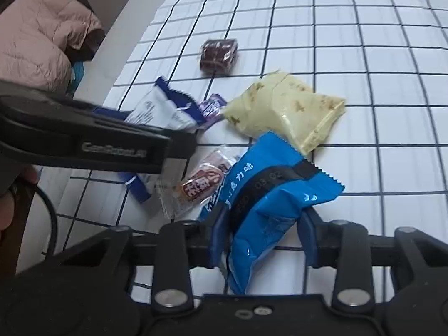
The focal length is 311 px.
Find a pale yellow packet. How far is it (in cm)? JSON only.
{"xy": [285, 111], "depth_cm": 20.2}
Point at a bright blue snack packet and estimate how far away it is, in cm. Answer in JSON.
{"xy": [271, 207], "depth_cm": 12.7}
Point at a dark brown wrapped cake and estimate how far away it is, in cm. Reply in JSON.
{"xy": [219, 55], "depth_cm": 27.8}
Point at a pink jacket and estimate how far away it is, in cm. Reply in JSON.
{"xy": [33, 36], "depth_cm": 65.5}
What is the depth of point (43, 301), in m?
0.05
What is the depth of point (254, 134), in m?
0.23
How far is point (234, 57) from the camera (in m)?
0.29
